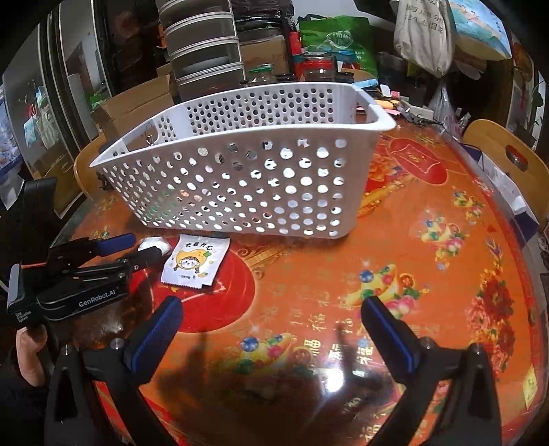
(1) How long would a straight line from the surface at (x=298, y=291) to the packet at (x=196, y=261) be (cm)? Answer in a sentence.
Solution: My estimate is 10.3 cm.
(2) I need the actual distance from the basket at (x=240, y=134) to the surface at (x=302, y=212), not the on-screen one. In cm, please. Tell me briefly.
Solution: approx 8.1 cm
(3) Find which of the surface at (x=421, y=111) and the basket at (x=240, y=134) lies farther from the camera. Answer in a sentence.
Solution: I think the surface at (x=421, y=111).
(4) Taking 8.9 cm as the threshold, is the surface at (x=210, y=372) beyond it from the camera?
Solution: yes
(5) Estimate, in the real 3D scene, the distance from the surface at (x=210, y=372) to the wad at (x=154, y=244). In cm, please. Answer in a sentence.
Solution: It comes to 14.1 cm.
